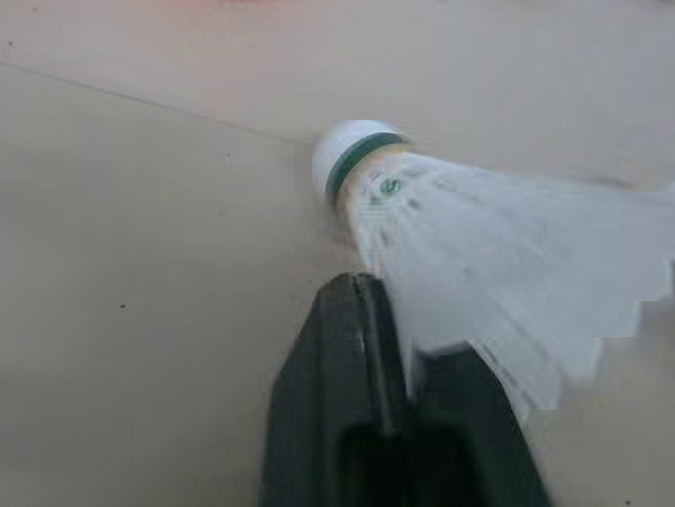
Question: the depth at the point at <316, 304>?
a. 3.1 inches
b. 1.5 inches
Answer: a

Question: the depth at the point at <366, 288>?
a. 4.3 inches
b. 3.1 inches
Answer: b

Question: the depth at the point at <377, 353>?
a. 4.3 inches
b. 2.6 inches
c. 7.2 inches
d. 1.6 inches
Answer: b

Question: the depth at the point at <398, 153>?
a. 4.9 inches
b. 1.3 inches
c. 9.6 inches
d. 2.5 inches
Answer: a

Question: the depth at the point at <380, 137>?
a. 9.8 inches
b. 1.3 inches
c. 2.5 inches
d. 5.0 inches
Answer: d

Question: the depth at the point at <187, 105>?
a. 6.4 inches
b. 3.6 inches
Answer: a

